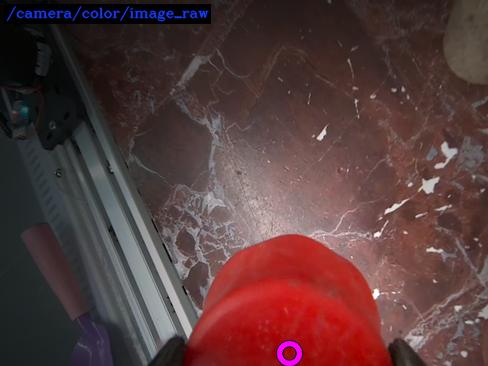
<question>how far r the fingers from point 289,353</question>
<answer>Right now, point 289,353 is 1.0 inches from the gripper tips.</answer>
